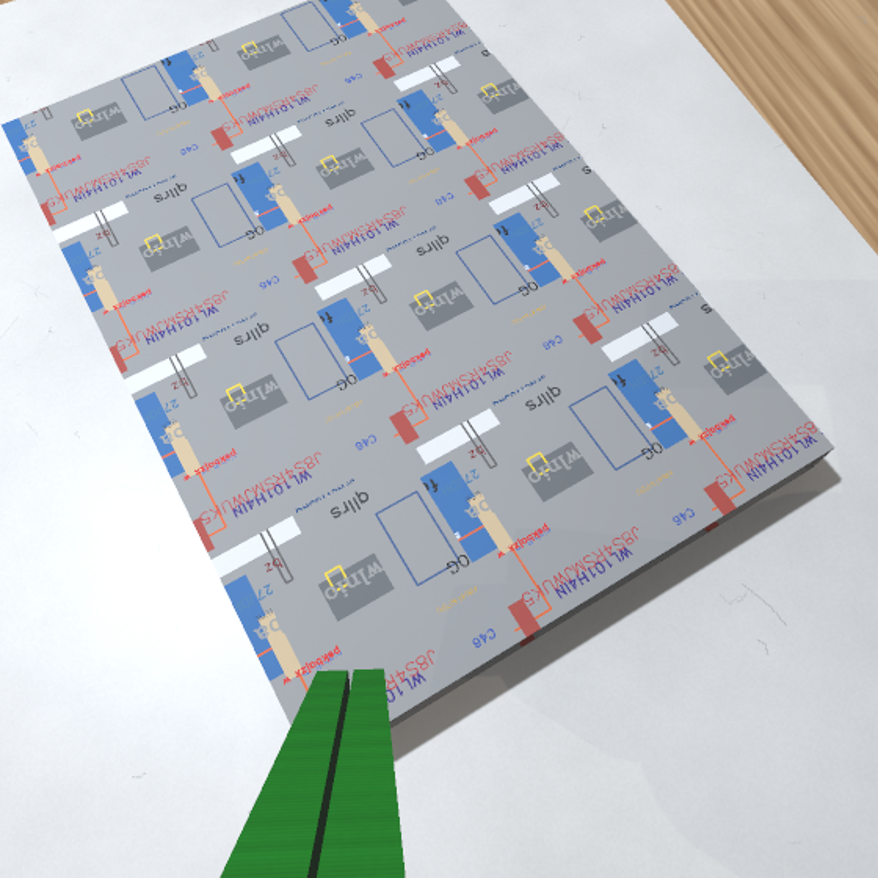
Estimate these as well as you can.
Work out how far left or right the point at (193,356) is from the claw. 5.0 centimeters left, more or less.
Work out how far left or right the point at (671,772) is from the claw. 6.7 centimeters right, more or less.
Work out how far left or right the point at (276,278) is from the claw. 3.0 centimeters left, more or less.
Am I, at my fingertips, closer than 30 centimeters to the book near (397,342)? Yes.
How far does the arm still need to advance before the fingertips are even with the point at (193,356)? The point at (193,356): 11.8 centimeters.
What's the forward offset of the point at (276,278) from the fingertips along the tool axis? Roughly 13.3 centimeters.
